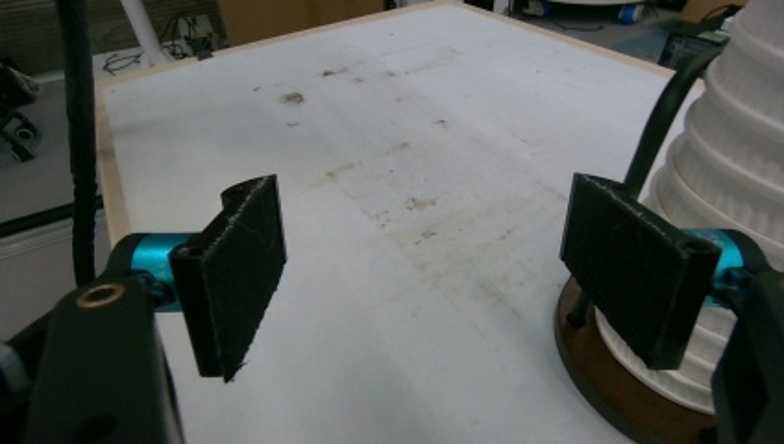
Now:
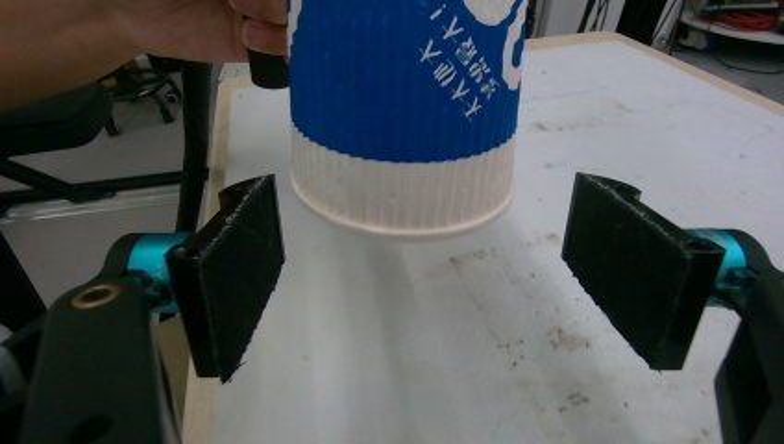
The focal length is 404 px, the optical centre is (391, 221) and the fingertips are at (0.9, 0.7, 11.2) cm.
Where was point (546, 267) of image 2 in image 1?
[401, 164]
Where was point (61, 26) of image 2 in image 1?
out of view
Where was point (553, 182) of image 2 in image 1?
[403, 110]
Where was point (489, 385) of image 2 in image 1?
[365, 241]
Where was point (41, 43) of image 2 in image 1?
out of view
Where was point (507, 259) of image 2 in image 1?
[371, 165]
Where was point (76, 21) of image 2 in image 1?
out of view
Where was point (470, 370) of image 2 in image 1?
[351, 236]
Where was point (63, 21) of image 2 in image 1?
out of view
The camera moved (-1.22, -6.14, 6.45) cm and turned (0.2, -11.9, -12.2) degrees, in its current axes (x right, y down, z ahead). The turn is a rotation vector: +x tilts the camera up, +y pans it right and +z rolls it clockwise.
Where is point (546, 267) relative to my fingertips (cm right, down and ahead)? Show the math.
Match in image 1: (401, 164)
Lens distortion: small
With the camera's turn undone = (401, 164) rotated by (-0.2, 11.9, 12.2) degrees = (498, 176)
Shift in y = 176 − 267 = -91 px
Pixels from centre = 176 − 221 = -45 px
Depth = (focal length × move down − pixels from centre × move ahead) ÷ shift = (404 × (-6.14) − (-45) × 6.45) ÷ (-91) = (-2480.56 − (-290.25)) ÷ (-91) = -2190.31 ÷ (-91) = 24.1 cm
Right of the camera = (x − centre x) × depth ÷ focal length = (546 − 391) × 24.1 ÷ 404 = 9.2 cm
Down from the camera = (y − centre y) × depth ÷ focal length = (267 − 221) × 24.1 ÷ 404 = 2.7 cm
Offset = (right, down, depth) − fingertips = (9.2, 2.7, 24.1) − (0.9, 0.7, 11.2) = (8.3, 2.0, 12.9) cm
Is that point where the fingertips would close? no
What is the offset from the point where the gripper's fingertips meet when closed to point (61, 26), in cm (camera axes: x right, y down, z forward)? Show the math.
Match in image 1: out of view, so can't triangulate
Depth by eye ≈ 22.9 cm
Right of the camera ≈ -18.9 cm
Down from the camera ≈ -11.1 cm
Offset = (right, down, depth) − fingertips = (-18.9, -11.1, 22.9) − (0.9, 0.7, 11.2) = (-19.8, -11.8, 11.7) cm
Is that point where the fingertips would close? no
